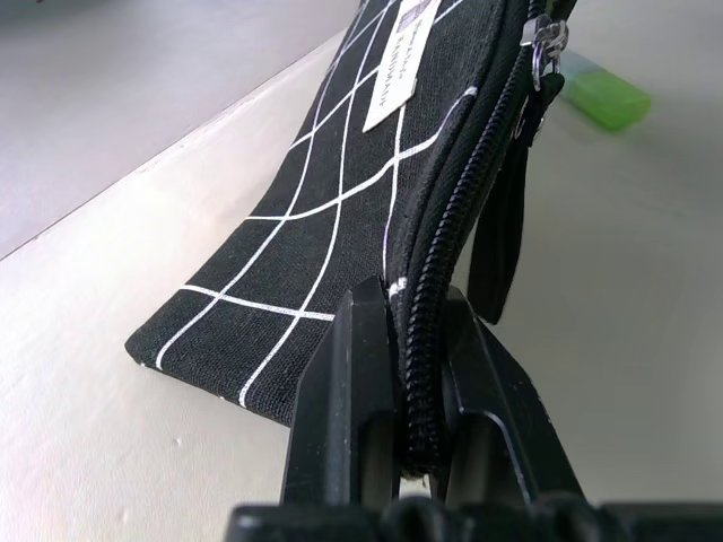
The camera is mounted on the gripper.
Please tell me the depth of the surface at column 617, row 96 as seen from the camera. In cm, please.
21.1
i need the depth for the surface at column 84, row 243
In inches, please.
7.5
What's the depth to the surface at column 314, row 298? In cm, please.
12.8
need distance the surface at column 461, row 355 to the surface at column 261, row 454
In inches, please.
3.6
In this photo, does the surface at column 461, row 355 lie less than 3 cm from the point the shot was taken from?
No
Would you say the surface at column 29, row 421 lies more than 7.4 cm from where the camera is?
Yes
